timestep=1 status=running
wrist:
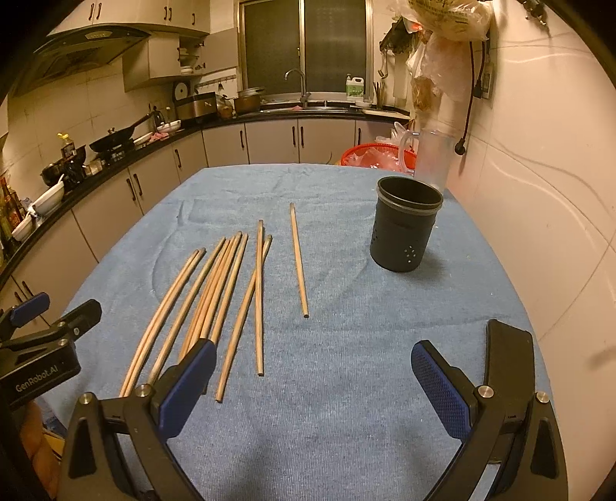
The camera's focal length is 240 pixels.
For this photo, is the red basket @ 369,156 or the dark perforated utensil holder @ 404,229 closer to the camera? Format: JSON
{"value": "dark perforated utensil holder"}
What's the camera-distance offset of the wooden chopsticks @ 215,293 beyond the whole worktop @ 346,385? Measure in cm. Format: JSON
{"value_cm": 7.3}
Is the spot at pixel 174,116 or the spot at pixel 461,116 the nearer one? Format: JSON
{"value": "spot at pixel 461,116"}
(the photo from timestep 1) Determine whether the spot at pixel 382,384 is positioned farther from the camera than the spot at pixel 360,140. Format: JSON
{"value": false}
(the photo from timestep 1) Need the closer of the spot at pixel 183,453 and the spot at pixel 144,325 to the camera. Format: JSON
{"value": "spot at pixel 183,453"}
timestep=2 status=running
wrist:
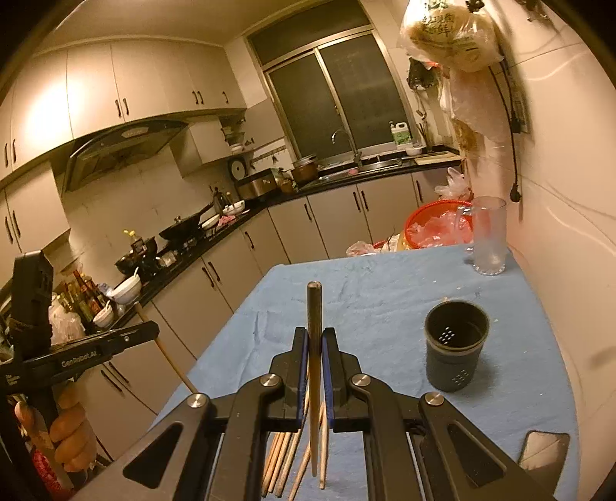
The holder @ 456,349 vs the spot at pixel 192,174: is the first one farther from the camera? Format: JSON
{"value": false}
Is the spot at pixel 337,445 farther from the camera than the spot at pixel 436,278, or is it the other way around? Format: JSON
{"value": "spot at pixel 436,278"}
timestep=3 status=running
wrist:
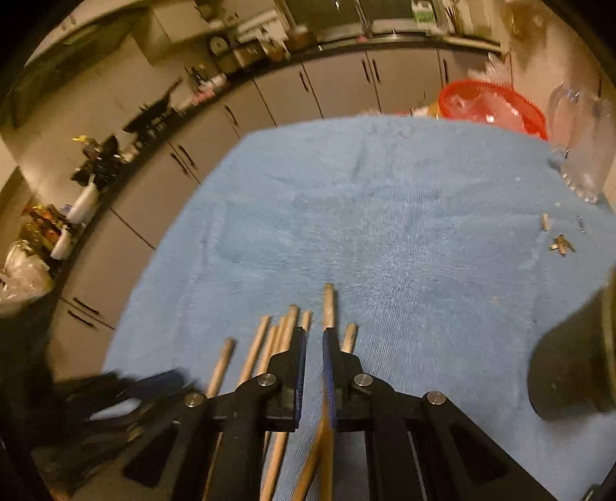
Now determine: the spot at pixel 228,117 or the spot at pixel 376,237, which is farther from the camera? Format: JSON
{"value": "spot at pixel 228,117"}
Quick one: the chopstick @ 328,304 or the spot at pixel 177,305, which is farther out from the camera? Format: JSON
{"value": "spot at pixel 177,305"}
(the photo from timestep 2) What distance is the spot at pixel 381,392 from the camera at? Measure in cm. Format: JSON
{"value_cm": 7.4}
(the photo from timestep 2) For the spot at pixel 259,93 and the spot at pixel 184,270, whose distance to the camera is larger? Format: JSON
{"value": "spot at pixel 259,93"}
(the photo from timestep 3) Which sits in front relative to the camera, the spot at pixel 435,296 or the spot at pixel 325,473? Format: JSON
{"value": "spot at pixel 325,473"}
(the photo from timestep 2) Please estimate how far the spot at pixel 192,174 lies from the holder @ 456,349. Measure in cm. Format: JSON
{"value_cm": 212.4}
